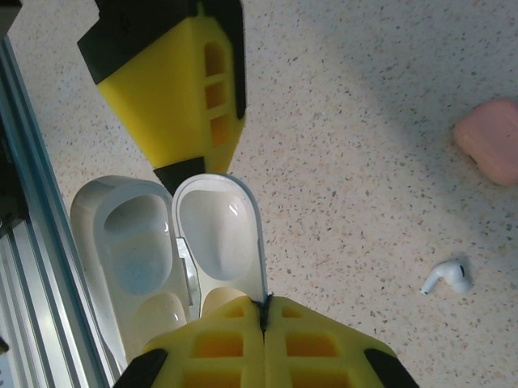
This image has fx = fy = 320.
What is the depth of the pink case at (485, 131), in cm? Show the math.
True size ≈ 5.3 cm
Opposite edges: (485, 103), (485, 176)
Apparent size = 176 - 103 = 73 px
Distance from the camera = focal length × true size / apparent size = 320 × 5.3 / 73 = 23.2 cm
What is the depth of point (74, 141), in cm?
37.1
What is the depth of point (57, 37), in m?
0.418
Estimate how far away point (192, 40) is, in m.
0.085
